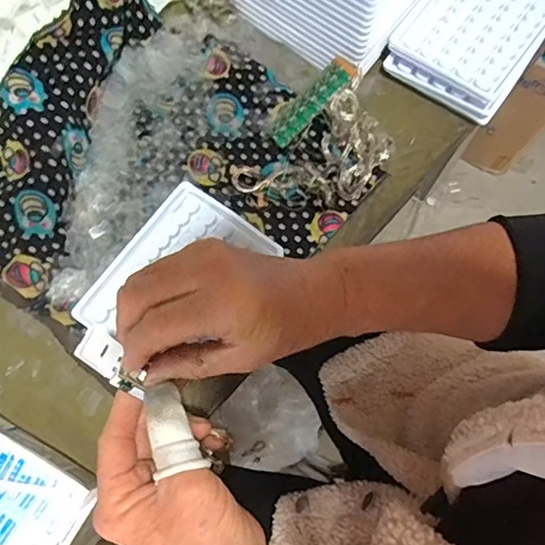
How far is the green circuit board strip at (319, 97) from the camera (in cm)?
38.3
